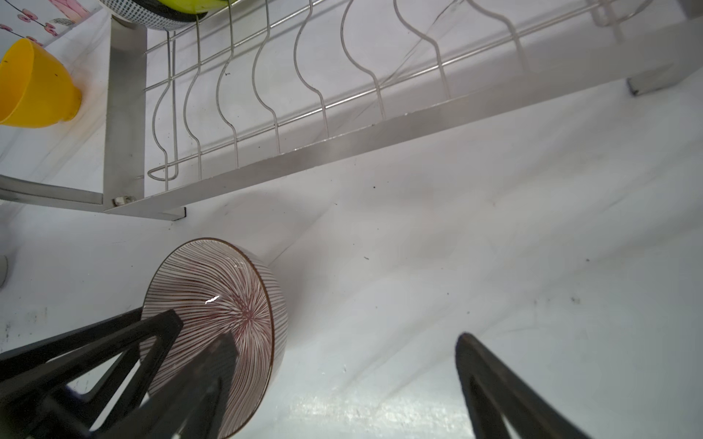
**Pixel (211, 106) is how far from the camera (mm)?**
261 mm

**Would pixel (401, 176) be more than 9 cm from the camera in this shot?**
yep

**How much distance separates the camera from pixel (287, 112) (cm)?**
22.5 cm

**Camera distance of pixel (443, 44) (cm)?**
18.3 cm

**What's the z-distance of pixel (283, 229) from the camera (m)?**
0.214 m

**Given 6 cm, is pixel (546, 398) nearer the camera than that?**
nope

